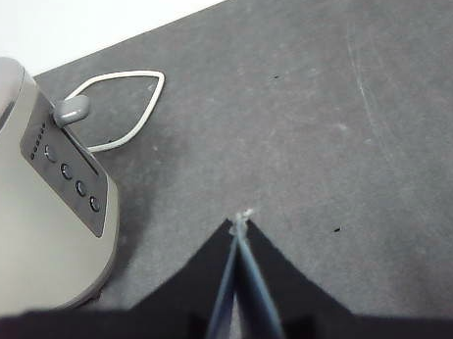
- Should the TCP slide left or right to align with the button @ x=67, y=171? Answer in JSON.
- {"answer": "left"}
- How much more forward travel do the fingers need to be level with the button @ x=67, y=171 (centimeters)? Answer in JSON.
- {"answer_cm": 20.4}
